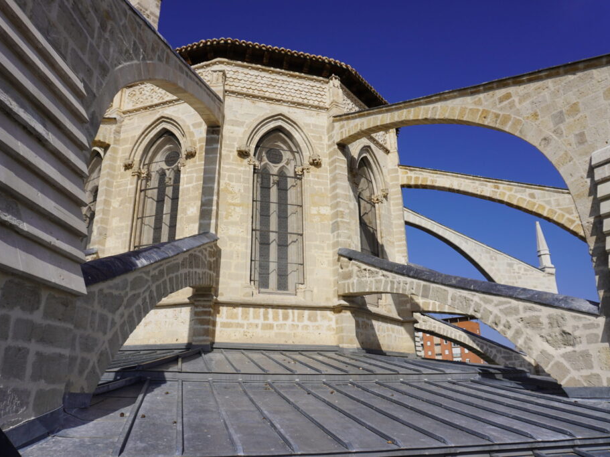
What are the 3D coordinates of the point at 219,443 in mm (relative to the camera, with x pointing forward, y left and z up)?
(3007, 580, -1464)

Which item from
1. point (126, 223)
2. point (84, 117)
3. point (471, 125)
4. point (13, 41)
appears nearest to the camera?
point (13, 41)

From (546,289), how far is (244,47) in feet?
39.7

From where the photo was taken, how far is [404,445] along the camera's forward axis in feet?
10.2

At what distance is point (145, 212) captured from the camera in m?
9.65

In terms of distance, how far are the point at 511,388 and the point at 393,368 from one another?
61.7 inches

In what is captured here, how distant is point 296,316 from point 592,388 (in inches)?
193

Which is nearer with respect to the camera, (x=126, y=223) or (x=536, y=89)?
(x=536, y=89)

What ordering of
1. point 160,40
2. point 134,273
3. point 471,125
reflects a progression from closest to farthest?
point 134,273 < point 160,40 < point 471,125

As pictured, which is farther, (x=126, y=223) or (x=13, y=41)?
(x=126, y=223)

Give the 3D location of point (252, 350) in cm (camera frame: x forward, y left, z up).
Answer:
(803, 96, -221)

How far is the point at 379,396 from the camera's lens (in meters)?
4.84

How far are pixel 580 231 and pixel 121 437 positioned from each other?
10.5 m

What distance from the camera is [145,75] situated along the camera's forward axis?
5800 mm

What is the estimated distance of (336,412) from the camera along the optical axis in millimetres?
4063

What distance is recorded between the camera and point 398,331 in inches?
415

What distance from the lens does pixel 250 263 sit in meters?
8.81

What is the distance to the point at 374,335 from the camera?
31.1 ft

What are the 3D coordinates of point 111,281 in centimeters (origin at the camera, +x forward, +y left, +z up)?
(459, 203, -55)

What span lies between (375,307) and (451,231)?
6.71 meters

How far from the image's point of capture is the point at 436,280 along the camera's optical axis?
7.12 metres

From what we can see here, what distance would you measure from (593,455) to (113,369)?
210 inches

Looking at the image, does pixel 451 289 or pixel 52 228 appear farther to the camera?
pixel 451 289
